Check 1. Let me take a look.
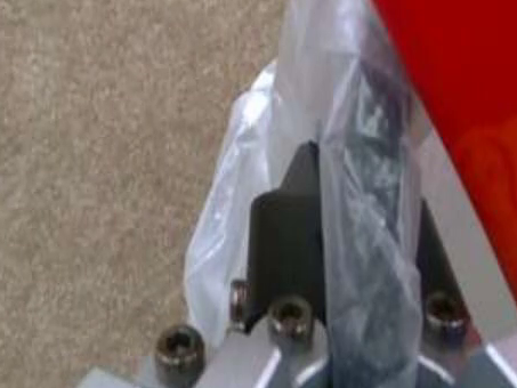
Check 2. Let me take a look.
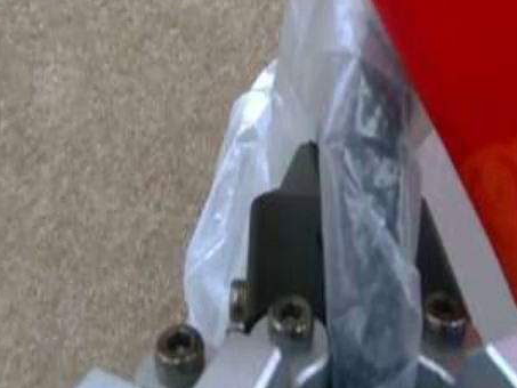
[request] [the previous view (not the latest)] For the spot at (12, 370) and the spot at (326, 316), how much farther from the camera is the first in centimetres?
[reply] 20.3
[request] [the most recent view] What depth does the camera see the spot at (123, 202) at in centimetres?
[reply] 34.0
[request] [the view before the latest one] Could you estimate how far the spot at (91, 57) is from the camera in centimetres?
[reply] 35.7
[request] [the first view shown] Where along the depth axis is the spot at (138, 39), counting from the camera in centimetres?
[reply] 36.6
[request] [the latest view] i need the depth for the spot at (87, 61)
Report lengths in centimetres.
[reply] 36.2
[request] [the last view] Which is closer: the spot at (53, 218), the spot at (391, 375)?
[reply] spot at (391, 375)
